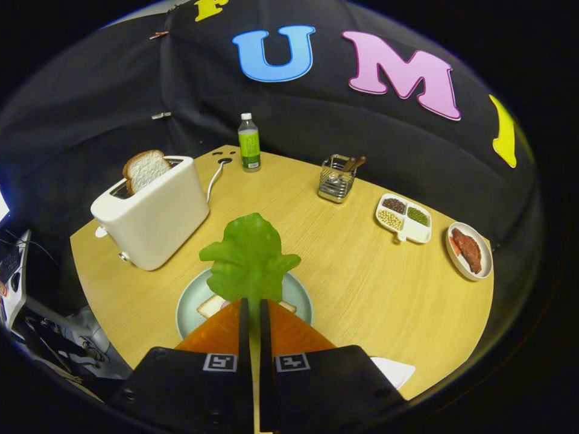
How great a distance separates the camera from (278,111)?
23.95 inches

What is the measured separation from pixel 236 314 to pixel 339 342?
0.202 metres

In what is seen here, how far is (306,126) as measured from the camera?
1.992ft

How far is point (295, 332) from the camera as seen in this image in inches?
3.72

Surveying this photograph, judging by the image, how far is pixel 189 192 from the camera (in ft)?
1.072

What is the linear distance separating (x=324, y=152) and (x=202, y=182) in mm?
419

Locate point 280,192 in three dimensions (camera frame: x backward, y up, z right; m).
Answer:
(-0.514, 0.073, -0.022)

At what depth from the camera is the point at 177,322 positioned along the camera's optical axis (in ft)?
0.632

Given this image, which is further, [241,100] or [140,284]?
[241,100]

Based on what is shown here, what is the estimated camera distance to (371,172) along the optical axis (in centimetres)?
60.9

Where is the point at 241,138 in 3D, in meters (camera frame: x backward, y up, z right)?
(-0.522, 0.265, -0.131)

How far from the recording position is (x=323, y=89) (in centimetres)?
48.5

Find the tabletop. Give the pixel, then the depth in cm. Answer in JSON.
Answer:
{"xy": [348, 283], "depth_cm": 30.5}

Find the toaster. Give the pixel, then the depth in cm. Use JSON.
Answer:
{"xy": [152, 220], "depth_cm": 25.6}

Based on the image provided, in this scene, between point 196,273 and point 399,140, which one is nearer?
point 196,273

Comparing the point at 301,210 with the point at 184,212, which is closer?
the point at 184,212

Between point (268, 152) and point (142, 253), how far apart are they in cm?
63.8

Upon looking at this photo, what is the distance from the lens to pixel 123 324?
19.4cm

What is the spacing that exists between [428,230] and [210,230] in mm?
502

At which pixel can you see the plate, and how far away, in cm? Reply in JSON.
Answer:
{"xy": [189, 301], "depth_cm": 23.6}
